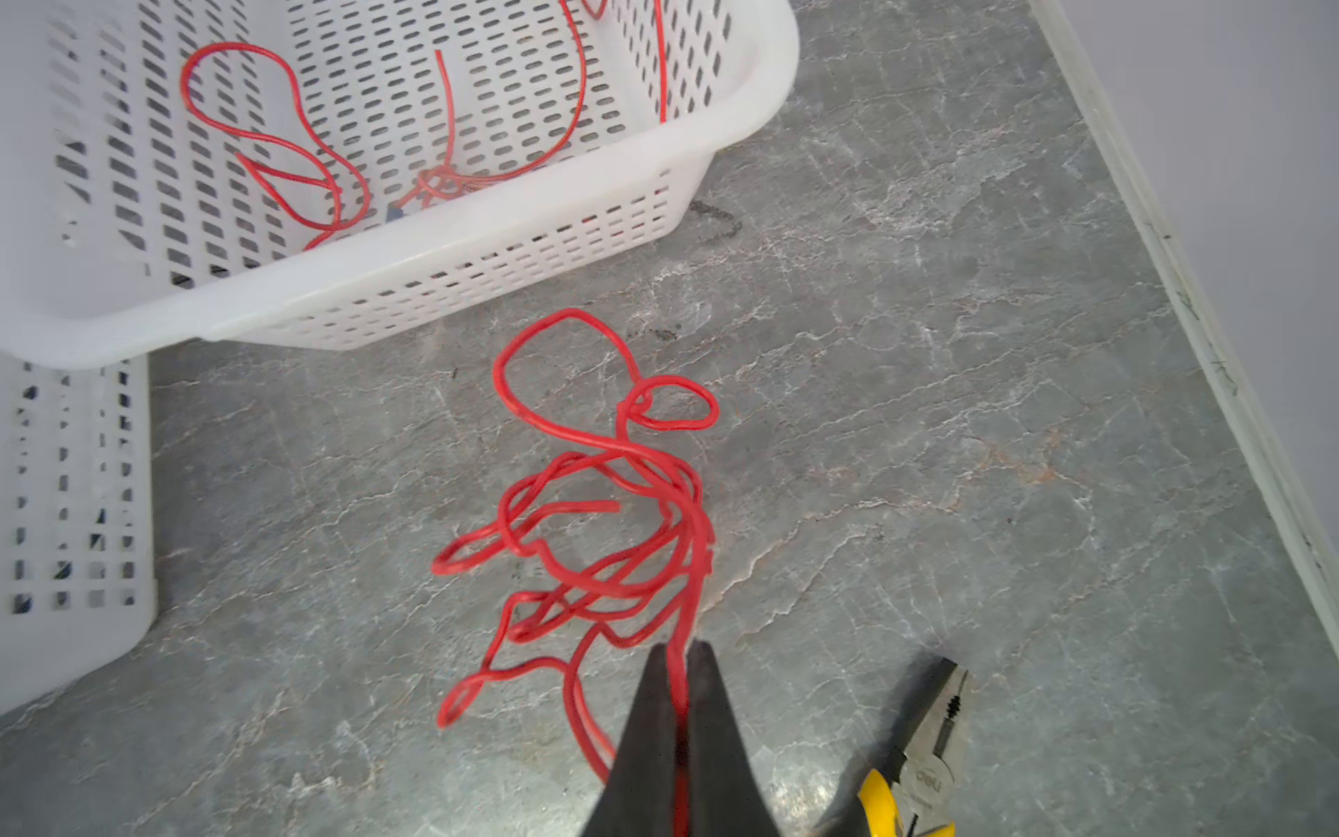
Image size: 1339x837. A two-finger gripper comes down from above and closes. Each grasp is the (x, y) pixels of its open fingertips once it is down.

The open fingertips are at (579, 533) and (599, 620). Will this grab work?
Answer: Yes

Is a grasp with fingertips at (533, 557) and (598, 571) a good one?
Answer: No

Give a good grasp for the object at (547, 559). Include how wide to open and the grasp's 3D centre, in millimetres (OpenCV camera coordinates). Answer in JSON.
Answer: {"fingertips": [[552, 600], [579, 529]], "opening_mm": 30, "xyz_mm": [-49, 67, 206]}

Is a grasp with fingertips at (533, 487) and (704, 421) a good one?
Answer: Yes

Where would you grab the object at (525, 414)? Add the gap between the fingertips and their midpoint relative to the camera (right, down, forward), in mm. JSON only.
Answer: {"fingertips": [[568, 482], [628, 415]], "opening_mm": 37, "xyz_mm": [-34, 19, 205]}

